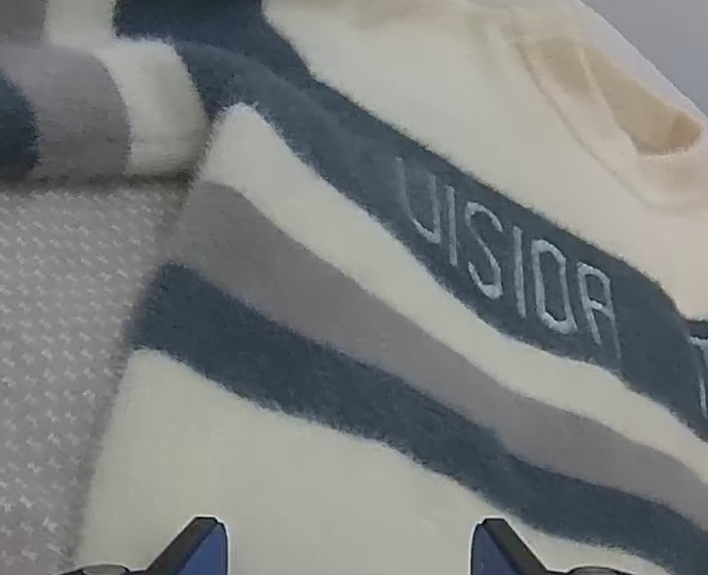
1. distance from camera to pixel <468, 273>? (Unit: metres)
Pixel <468, 273> appears at a camera distance of 0.317 metres.
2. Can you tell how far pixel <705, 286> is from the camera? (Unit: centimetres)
Pixel <705, 286> lies at roughly 45.0 centimetres from the camera.
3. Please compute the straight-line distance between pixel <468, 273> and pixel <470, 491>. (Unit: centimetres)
Taking depth into account, pixel <468, 273> and pixel <470, 491> are 10.2 centimetres apart.
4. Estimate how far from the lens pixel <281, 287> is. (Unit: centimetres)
Pixel <281, 287> sits 24.4 centimetres from the camera.
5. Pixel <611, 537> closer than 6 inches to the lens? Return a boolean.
false
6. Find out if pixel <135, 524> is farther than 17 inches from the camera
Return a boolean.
false
